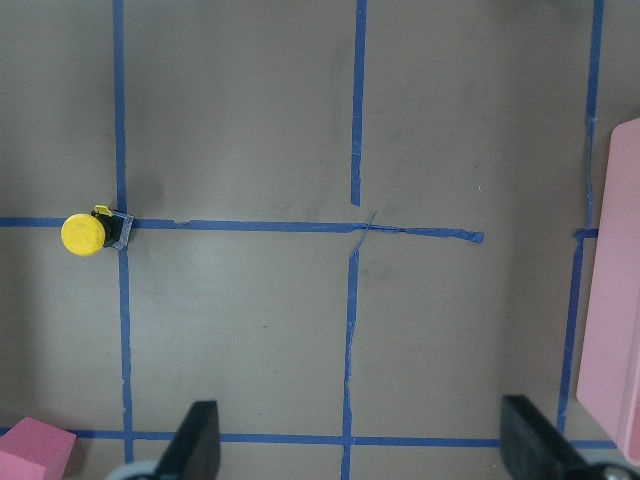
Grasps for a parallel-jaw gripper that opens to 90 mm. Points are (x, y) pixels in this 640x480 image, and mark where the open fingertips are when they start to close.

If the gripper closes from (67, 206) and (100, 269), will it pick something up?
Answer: Yes

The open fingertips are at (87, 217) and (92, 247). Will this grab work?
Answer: No

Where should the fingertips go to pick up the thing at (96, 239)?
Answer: [[88, 201], [106, 262]]

